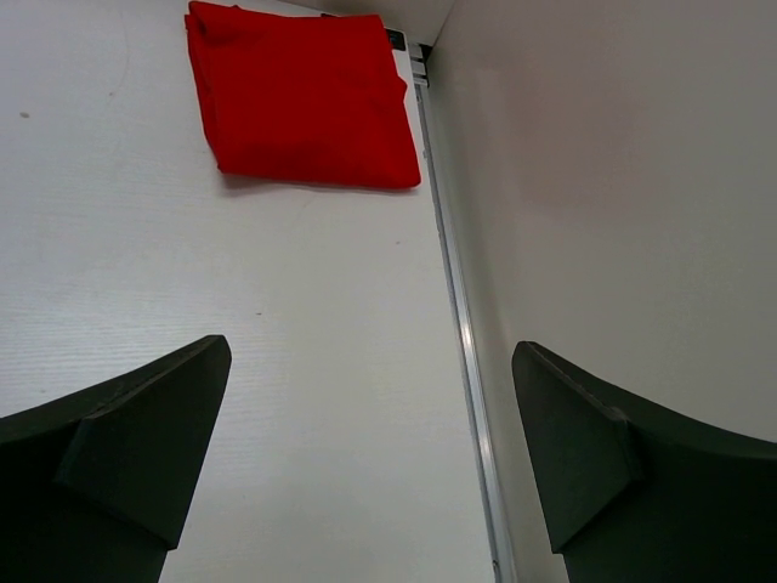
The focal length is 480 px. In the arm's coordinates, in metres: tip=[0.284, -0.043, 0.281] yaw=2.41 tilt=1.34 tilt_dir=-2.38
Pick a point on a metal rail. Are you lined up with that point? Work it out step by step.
Metal rail: at (466, 338)
Spot straight below the gripper: (271, 453)
Error right in the picture ≈ 0.187 m
Error up in the picture ≈ 0.126 m
Picture right, in the arm's axes = (cos(yaw), sin(yaw)) = (cos(2.41), sin(2.41)) = (-0.744, 0.668)
Picture up, in the arm's axes = (-sin(yaw), cos(yaw)) = (-0.668, -0.744)
Move = error right × picture right + error up × picture up = 0.187 × (-0.744, 0.668) + 0.126 × (-0.668, -0.744) = (-0.223, 0.031) m
New position = tip + move = (0.284, -0.043) + (-0.223, 0.031) = (0.061, -0.012) m
Length of the move = √((-0.223)² + 0.031²) = 0.225 m
Lined up (within 0.02 m)? 0.225 ≥ 0.02, so no
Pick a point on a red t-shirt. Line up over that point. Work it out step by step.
Red t-shirt: at (305, 98)
Spot straight below the gripper: (271, 453)
Error right in the picture ≈ -0.011 m (measured in the arm's xy plane; from this camera angle, the point appears right of the landing spot)
Error up in the picture ≈ 0.338 m
Picture right, in the arm's axes = (cos(yaw), sin(yaw)) = (cos(2.41), sin(2.41)) = (-0.744, 0.668)
Picture up, in the arm's axes = (-sin(yaw), cos(yaw)) = (-0.668, -0.744)
Move = error right × picture right + error up × picture up = -0.011 × (-0.744, 0.668) + 0.338 × (-0.668, -0.744) = (-0.218, -0.259) m
New position = tip + move = (0.284, -0.043) + (-0.218, -0.259) = (0.066, -0.302) m
Length of the move = √((-0.218)² + (-0.259)²) = 0.339 m
Already lined up (within 0.02 m)? 0.339 ≥ 0.02, so no
